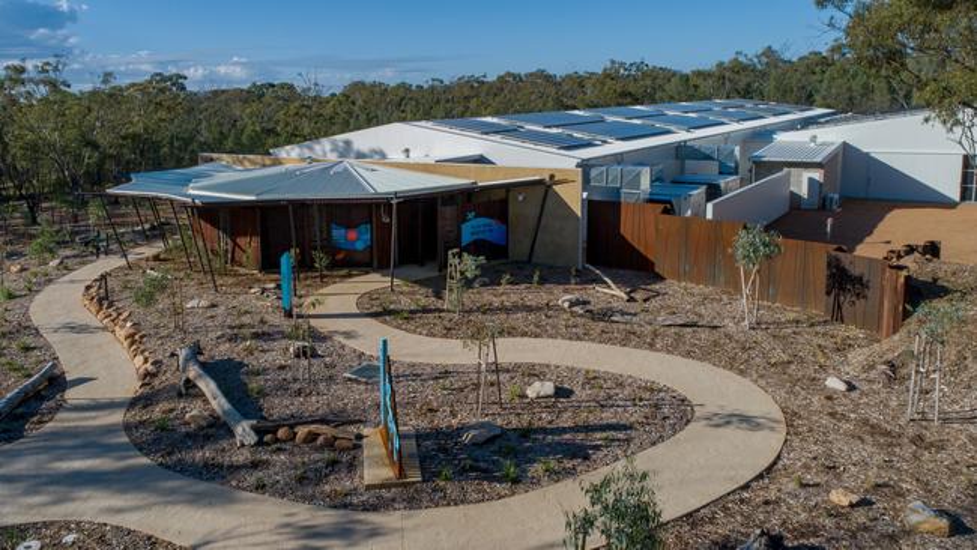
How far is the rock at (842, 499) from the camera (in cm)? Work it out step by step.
Endpoints: (829, 492), (858, 503)
Physical span ≈ 36.2 cm
Apparent span = √((858 - 829)² + (503 - 492)²) = 31 px
Focal length ≈ 810 px
Distance from the camera = focal length · physical span / apparent span = 810 · 36.2 / 31 = 945.9 cm
